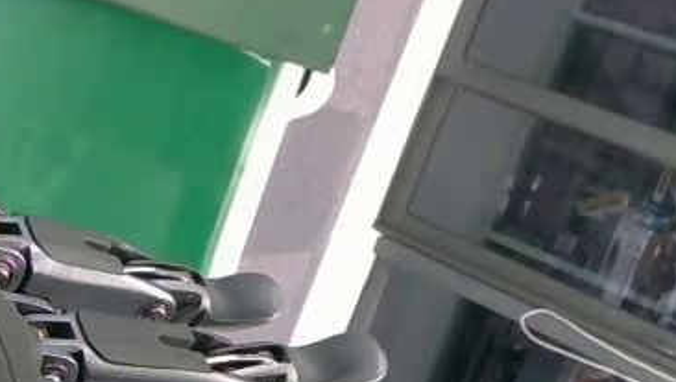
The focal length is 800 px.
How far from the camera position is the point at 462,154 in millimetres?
2934

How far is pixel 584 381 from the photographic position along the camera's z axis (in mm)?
2810

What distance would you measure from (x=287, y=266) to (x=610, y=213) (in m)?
1.119

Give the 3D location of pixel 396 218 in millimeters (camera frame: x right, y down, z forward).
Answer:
(223, 105, 3045)

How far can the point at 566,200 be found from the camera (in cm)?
277.8

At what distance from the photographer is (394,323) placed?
3.086 meters

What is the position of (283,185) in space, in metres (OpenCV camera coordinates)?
(-0.172, -0.019, 2.542)

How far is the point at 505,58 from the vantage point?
2884 mm

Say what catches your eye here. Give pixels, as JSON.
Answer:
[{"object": "belt", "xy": [63, 82]}]

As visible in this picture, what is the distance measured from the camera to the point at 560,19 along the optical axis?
281.1 centimetres

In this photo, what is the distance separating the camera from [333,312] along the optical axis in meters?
3.075

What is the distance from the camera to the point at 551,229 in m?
2.797
